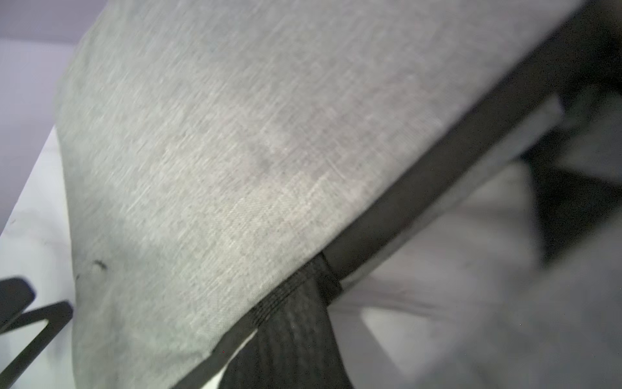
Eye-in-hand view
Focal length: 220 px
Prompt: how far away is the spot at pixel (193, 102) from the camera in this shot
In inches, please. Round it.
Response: 4

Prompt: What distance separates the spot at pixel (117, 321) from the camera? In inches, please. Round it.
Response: 5

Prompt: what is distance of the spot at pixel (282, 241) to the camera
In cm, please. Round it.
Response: 9

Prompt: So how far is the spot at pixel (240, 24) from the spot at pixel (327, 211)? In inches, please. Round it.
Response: 4

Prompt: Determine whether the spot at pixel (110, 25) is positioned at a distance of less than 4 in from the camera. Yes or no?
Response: No.

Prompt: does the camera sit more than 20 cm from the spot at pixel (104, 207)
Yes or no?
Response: No.

